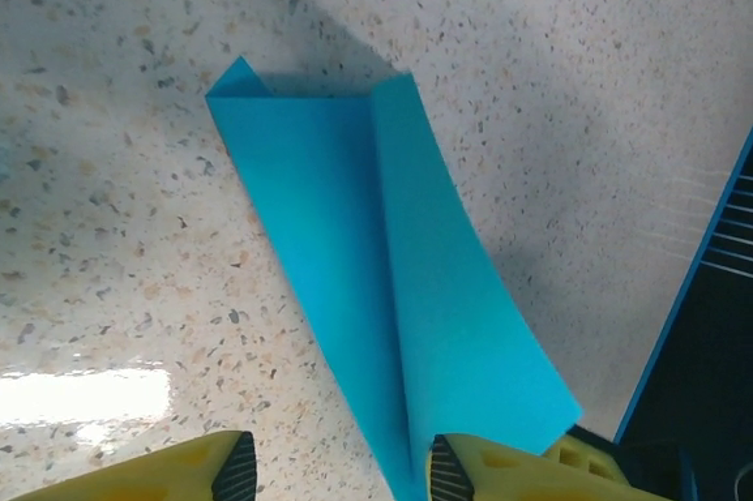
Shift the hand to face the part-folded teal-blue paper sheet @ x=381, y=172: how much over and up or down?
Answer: Right by 1.1 cm, then up by 2.8 cm.
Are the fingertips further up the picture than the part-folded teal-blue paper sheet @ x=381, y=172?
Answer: No.
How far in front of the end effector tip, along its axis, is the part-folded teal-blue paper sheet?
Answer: 8.5 cm.
